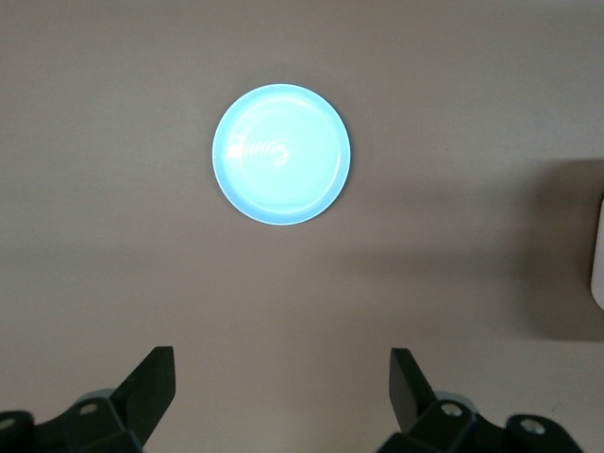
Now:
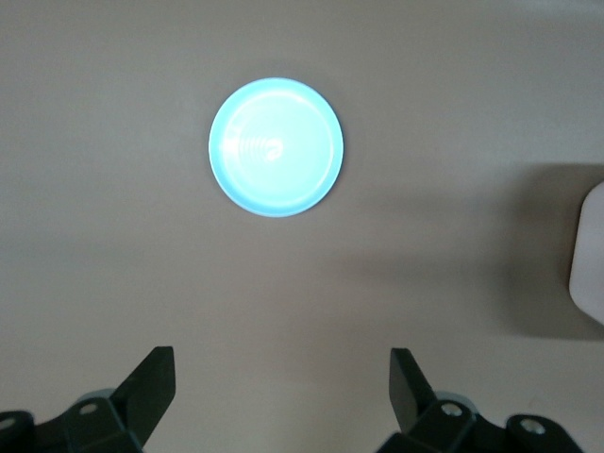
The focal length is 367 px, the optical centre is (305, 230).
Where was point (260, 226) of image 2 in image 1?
[267, 234]
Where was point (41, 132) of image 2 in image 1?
[44, 148]
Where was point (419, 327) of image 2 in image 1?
[435, 332]
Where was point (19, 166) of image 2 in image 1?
[23, 183]
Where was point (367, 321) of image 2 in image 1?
[381, 328]
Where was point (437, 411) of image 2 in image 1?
on the gripper
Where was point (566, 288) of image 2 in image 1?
[588, 288]
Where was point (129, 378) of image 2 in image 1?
on the gripper
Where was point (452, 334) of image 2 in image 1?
[469, 339]
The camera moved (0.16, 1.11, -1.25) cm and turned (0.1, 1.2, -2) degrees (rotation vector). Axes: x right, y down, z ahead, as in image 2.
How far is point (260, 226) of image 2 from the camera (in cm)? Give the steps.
Match in image 1: (267, 234)
Lens distortion: small
Without the rotation = (267, 234) rotated by (-0.1, -1.2, 2) degrees = (259, 233)
Shift in y = 233 - 226 = 7 px, too small to triangulate
Depth ≈ 53.9 cm
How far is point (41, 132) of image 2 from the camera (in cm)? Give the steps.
Match in image 1: (44, 148)
Lens distortion: small
Without the rotation = (44, 148) rotated by (-0.1, -1.2, 2) degrees = (35, 138)
Shift in x = 35 - 41 = -6 px, too small to triangulate
Depth ≈ 53.0 cm
